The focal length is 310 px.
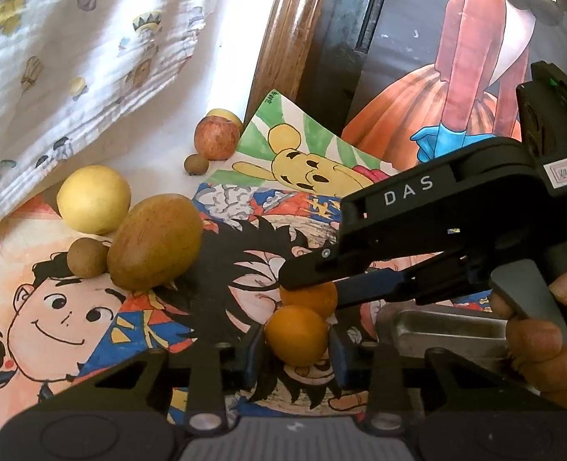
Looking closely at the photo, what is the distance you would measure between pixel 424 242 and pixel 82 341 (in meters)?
0.179

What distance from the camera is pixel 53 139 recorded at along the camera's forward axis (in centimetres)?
17.1

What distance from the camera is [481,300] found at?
25.5cm

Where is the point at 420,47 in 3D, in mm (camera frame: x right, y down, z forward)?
(300, -421, 562)

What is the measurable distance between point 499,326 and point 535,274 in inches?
6.04

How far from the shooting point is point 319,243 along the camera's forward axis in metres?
0.282

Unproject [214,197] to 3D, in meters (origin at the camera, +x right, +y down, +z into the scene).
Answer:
(-0.071, -0.035, 0.312)

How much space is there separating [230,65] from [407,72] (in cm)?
39.9

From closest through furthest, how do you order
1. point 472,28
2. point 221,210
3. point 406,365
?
point 406,365, point 221,210, point 472,28

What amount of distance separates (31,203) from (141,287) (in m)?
0.128

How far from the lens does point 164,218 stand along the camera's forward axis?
179 millimetres

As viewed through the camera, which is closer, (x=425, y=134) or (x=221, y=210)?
(x=221, y=210)

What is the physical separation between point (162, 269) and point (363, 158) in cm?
43.2

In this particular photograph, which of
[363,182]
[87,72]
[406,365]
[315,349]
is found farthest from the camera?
[363,182]

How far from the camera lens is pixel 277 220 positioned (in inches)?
11.68

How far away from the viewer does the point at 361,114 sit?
0.666m

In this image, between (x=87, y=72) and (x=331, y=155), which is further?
(x=331, y=155)

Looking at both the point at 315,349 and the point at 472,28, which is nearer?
the point at 315,349

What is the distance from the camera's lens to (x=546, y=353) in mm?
82

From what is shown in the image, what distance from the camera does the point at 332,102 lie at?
0.666 meters

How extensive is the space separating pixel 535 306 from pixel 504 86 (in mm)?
736

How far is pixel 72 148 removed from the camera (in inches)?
7.50

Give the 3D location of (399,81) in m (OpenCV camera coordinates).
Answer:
(0.258, -0.343, 0.611)
